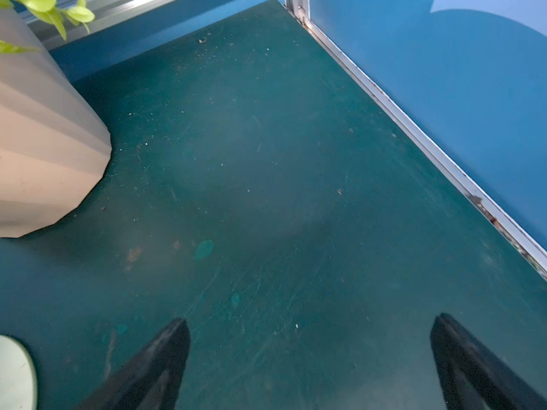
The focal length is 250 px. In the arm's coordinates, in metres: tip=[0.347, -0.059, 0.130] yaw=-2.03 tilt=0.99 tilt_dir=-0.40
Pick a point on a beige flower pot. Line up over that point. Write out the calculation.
Beige flower pot: at (13, 134)
Spot straight below the gripper: (321, 339)
Error right in the picture ≈ -0.231 m
Error up in the picture ≈ 0.124 m
Picture right, in the arm's axes = (cos(yaw), sin(yaw)) = (cos(-2.03), sin(-2.03)) = (-0.443, -0.896)
Picture up, in the arm's axes = (-sin(yaw), cos(yaw)) = (0.896, -0.443)
Move = error right * picture right + error up * picture up = -0.231 * (-0.443, -0.896) + 0.124 * (0.896, -0.443) = (0.213, 0.152) m
Target = tip + move = (0.347, -0.059) + (0.213, 0.152) = (0.560, 0.093) m
Distance to move = sqrt(0.213^2 + 0.152^2) = 0.262 m
Lined up before moving (within 0.02 m)? 0.262 >= 0.02, so no
